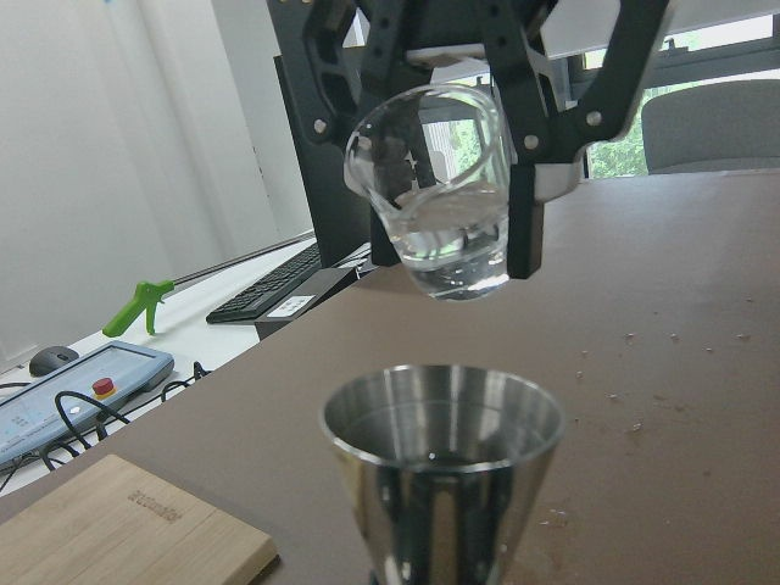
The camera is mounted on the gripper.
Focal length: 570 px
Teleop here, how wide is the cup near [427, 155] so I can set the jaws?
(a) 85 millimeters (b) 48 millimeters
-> b
